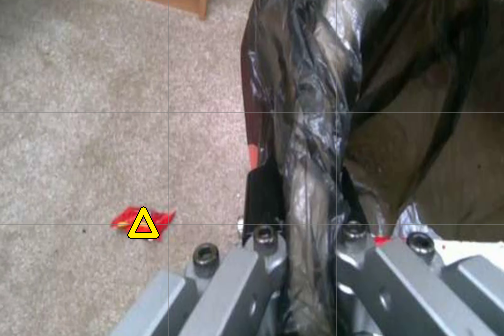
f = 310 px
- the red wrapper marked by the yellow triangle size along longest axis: 3.0 inches
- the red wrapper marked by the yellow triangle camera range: 16.9 inches
